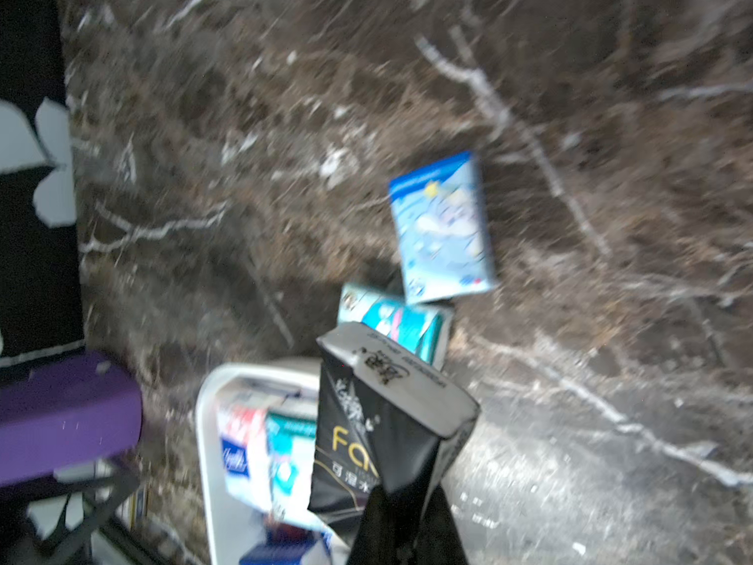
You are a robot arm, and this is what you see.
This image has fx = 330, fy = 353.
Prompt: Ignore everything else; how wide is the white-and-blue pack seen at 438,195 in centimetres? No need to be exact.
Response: I'd estimate 5 cm.

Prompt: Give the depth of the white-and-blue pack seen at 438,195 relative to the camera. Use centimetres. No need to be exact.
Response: 19 cm, roughly.

